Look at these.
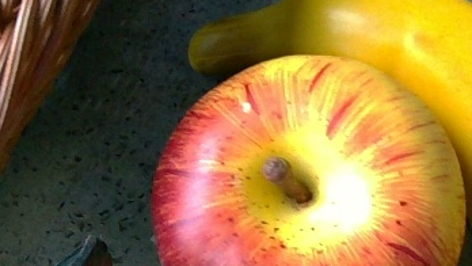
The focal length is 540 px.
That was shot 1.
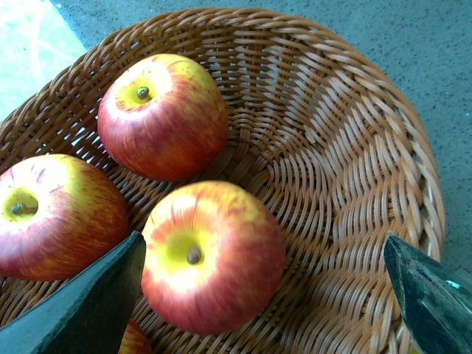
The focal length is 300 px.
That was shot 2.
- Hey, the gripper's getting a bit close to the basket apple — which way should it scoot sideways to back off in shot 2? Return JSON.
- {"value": "right"}
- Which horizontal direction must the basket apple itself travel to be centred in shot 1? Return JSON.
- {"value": "left"}
